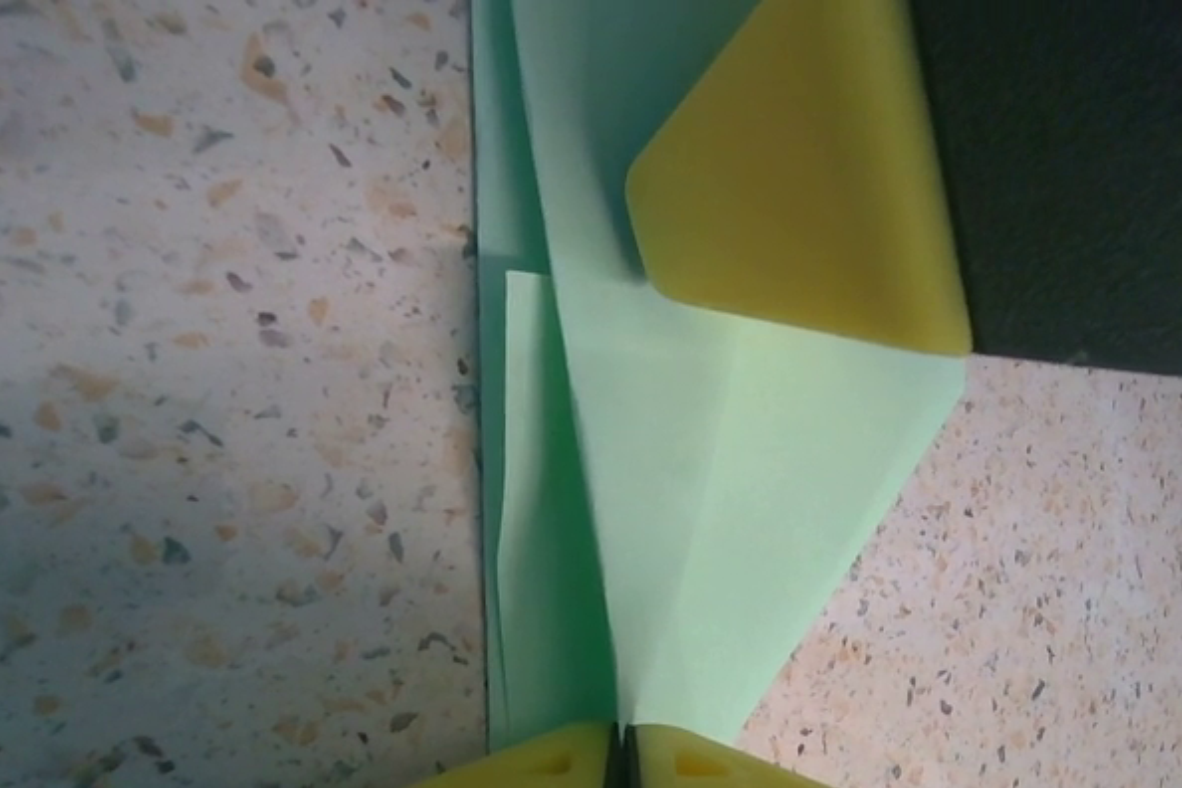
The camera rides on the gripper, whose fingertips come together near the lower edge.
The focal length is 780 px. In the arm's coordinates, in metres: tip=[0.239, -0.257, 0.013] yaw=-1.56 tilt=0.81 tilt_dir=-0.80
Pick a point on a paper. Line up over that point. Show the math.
Paper: at (753, 448)
Where the gripper would land: (600, 751)
Gap right in the picture ≈ 0.025 m
Gap up in the picture ≈ 0.039 m
Picture right, in the arm's axes = (cos(yaw), sin(yaw)) = (cos(-1.56), sin(-1.56)) = (0.011, -1.000)
Picture up, in the arm's axes = (-sin(yaw), cos(yaw)) = (1.000, 0.011)
Move = gap right × picture right + gap up × picture up = 0.025 × (0.011, -1.000) + 0.039 × (1.000, 0.011) = (0.039, -0.025) m
Goal = tip + move = (0.239, -0.257) + (0.039, -0.025) = (0.278, -0.282) m
Length of the move = √(0.039² + (-0.025)²) = 0.046 m
Lined up to begin with (within 0.02 m)? 0.046 ≥ 0.02, so no
